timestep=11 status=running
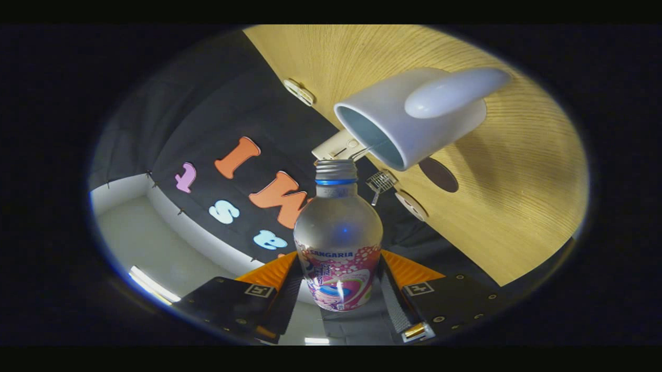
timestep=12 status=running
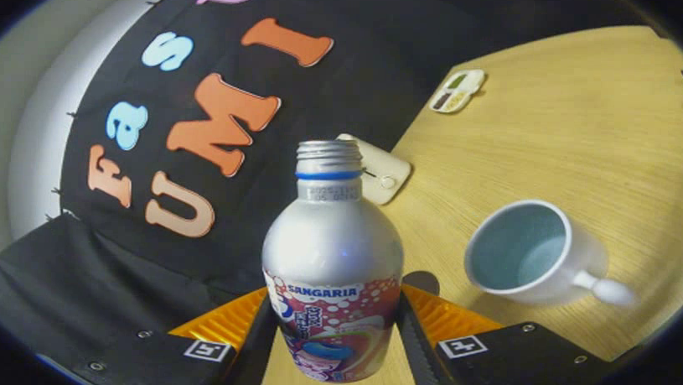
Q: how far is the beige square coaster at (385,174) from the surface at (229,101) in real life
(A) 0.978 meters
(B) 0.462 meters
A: (B) 0.462 meters
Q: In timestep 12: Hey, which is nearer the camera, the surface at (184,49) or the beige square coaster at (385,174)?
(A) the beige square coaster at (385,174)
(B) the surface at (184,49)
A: (A) the beige square coaster at (385,174)
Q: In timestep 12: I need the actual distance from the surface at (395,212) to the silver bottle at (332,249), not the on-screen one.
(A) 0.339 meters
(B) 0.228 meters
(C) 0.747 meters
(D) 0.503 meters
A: (A) 0.339 meters
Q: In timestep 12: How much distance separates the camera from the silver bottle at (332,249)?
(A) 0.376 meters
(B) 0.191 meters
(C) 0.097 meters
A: (C) 0.097 meters
